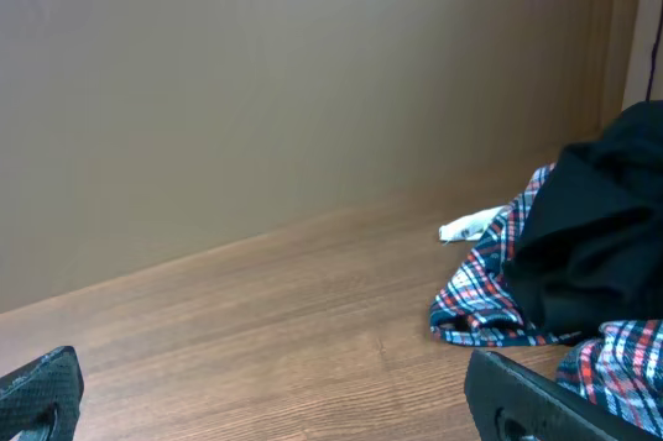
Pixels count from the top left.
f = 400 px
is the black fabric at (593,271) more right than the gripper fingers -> Yes
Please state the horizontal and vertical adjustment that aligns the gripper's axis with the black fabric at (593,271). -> 22.4 centimeters to the right and 8.1 centimeters down
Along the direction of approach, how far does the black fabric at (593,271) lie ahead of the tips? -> Approximately 17.7 centimeters
